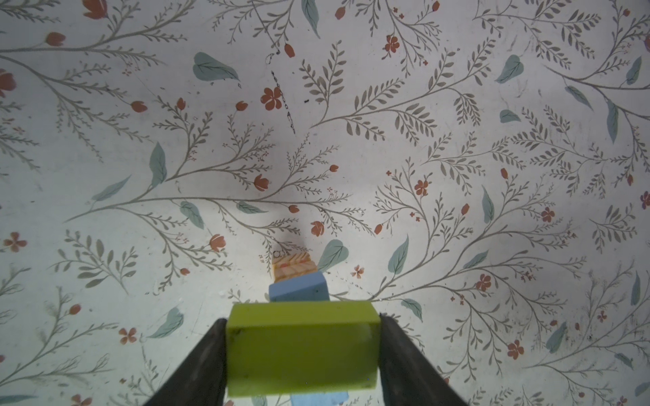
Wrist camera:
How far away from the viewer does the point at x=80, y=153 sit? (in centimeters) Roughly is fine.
16 cm
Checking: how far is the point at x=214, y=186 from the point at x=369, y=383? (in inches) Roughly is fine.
6 in
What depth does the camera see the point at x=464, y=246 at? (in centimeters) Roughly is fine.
21 cm
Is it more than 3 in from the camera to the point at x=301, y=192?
yes
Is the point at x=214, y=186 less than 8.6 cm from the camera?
no
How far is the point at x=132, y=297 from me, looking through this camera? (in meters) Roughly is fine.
0.17 m
